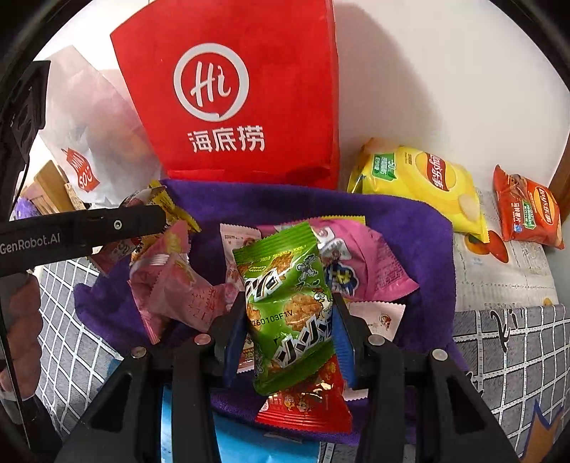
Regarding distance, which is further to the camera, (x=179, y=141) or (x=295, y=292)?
(x=179, y=141)

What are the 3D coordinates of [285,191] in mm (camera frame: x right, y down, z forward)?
(-4, -54, 227)

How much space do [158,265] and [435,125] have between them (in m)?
0.368

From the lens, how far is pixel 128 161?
0.780 ft

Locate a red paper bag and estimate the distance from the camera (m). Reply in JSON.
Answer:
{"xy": [242, 96], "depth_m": 0.162}

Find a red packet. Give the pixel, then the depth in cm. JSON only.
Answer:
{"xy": [306, 402], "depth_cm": 8.9}

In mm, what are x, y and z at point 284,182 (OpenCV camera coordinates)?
(-6, -64, 228)

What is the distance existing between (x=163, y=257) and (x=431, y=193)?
0.899ft

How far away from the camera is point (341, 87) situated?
0.746 feet

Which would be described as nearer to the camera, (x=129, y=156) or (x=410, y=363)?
(x=410, y=363)

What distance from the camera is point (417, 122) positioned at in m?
0.232

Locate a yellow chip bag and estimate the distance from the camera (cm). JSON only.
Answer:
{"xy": [424, 178], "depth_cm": 21.2}

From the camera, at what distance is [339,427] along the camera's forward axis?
0.074m

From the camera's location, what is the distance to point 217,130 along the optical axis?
0.197 meters

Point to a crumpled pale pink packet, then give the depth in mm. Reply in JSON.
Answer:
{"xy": [171, 285], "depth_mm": 153}

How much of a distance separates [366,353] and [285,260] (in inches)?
2.29

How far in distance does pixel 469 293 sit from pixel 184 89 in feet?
1.160

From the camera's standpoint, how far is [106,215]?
0.086 m

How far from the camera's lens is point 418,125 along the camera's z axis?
0.236 m

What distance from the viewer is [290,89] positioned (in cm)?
14.9

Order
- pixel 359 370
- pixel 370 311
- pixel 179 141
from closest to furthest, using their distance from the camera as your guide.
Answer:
pixel 359 370 → pixel 370 311 → pixel 179 141

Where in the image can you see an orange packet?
[527, 210]
